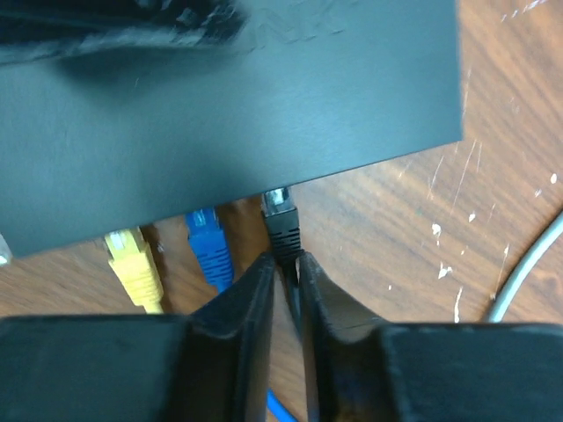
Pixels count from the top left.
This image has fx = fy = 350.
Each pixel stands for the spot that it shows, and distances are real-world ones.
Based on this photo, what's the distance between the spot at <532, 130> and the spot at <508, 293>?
85 millimetres
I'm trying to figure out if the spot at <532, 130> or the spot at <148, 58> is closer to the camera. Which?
the spot at <148, 58>
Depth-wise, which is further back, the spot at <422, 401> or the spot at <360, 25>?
the spot at <360, 25>
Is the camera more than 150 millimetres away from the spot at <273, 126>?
no
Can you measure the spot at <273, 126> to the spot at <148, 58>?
40 millimetres
